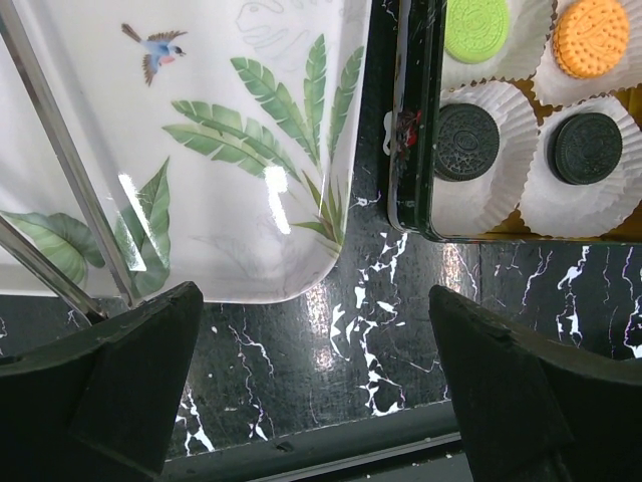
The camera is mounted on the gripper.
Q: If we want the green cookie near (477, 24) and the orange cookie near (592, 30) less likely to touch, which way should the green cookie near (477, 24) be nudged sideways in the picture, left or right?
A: Left
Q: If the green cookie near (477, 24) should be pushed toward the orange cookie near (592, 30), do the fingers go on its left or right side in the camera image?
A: Left
